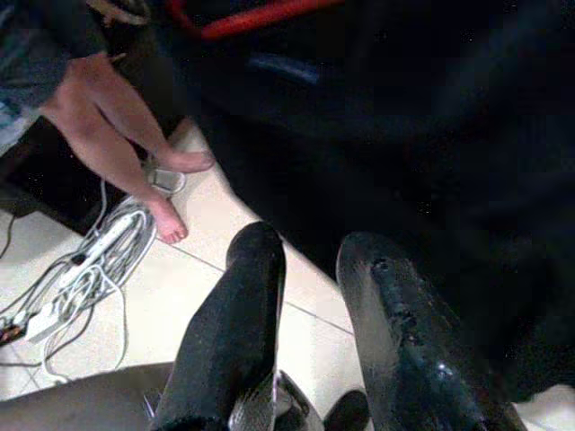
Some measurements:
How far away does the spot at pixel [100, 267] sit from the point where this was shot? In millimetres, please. Depth: 1158 millimetres.
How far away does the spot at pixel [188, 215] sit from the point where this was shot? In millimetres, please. Depth: 1070 millimetres.
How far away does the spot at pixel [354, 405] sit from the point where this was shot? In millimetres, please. Depth: 715 millimetres.
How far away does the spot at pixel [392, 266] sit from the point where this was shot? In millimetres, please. Depth: 74 millimetres.
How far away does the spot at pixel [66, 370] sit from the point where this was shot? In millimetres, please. Depth: 983 millimetres.
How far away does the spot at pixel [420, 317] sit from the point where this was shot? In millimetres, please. Depth: 61 millimetres.
